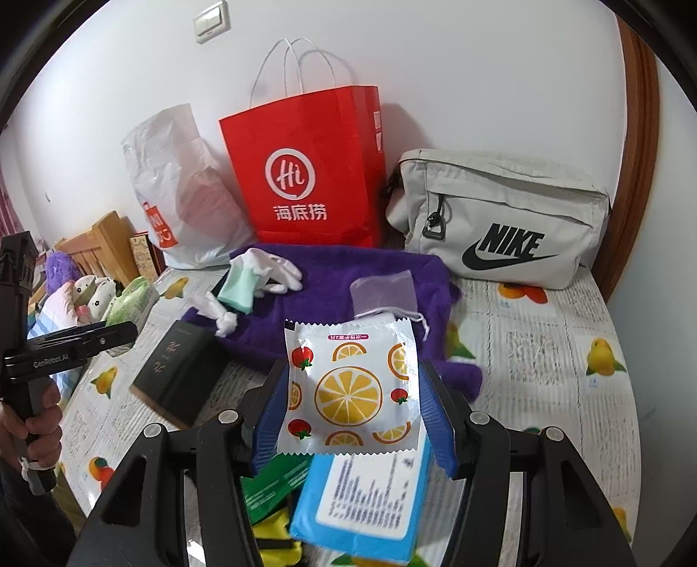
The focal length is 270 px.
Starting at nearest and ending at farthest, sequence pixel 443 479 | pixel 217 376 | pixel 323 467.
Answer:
1. pixel 323 467
2. pixel 443 479
3. pixel 217 376

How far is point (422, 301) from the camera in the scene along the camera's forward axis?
12.47 inches

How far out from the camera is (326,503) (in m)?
0.15

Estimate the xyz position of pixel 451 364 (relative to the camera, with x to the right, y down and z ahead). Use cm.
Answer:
(9.6, 6.8, 24.7)

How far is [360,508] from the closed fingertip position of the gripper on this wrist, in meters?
0.11

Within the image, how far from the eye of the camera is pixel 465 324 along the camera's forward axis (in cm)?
32.2

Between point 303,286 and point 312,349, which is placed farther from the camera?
point 303,286

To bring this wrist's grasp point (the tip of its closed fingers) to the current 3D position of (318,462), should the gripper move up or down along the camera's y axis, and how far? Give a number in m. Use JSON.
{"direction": "down", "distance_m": 0.088}

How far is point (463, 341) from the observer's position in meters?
0.30

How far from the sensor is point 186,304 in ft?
1.38

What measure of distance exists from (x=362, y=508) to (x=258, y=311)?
29.9cm

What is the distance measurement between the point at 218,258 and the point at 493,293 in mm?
476

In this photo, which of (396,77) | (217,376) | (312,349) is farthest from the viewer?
(396,77)

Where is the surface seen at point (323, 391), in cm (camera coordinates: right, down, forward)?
(-1.3, 4.0, 10.7)

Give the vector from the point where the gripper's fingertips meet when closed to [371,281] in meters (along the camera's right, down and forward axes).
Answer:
(0.024, -0.058, 0.252)

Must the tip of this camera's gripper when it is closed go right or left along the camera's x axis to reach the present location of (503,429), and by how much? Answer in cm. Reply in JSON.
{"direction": "right", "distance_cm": 4.3}

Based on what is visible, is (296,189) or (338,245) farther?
(338,245)

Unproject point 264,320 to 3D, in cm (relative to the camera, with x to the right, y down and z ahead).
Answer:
(-12.6, 3.4, 36.1)

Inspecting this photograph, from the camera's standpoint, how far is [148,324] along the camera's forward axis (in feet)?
1.29

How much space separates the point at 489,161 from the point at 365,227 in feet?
0.69

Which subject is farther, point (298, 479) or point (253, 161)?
point (253, 161)

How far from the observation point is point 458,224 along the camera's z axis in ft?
1.09

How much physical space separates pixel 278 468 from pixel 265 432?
0.569 ft

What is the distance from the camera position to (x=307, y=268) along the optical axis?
16.94 inches

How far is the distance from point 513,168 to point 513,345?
23.8 cm

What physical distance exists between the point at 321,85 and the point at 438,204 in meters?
0.29

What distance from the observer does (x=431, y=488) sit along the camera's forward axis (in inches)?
7.45
